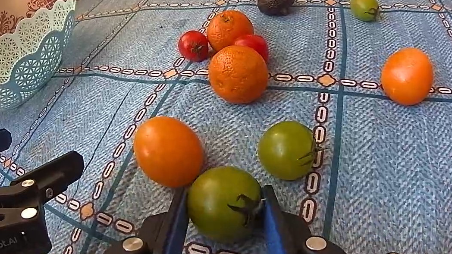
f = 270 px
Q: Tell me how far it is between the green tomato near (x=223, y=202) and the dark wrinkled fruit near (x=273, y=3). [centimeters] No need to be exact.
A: 20 cm
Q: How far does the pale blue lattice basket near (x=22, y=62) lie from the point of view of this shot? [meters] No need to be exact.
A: 0.19 m
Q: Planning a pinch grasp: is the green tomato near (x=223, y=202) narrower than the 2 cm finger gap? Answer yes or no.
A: No
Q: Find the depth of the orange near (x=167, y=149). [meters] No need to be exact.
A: 0.13 m
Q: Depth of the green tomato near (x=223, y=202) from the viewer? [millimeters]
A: 105 mm
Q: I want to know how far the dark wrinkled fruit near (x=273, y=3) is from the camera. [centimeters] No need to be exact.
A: 23 cm
